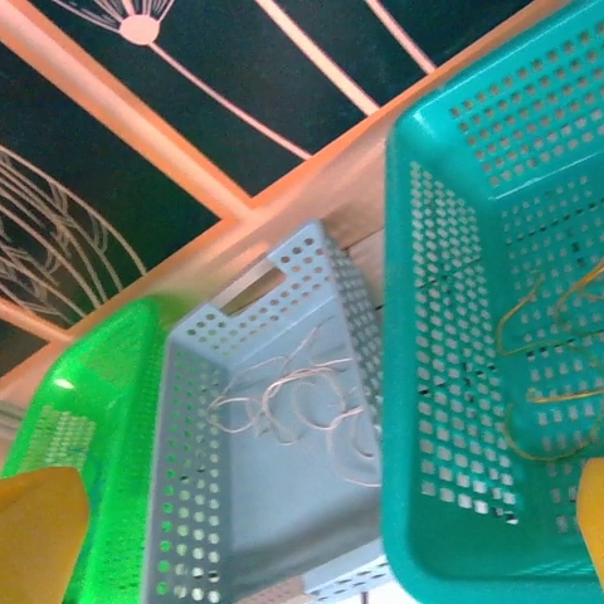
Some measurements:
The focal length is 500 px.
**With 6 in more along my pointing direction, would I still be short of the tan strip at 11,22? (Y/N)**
Y

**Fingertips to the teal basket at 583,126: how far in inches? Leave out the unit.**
15.0

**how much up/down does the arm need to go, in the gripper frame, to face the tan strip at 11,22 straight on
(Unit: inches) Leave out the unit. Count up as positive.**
+3.9

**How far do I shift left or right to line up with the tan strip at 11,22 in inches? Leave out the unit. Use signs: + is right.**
-9.0

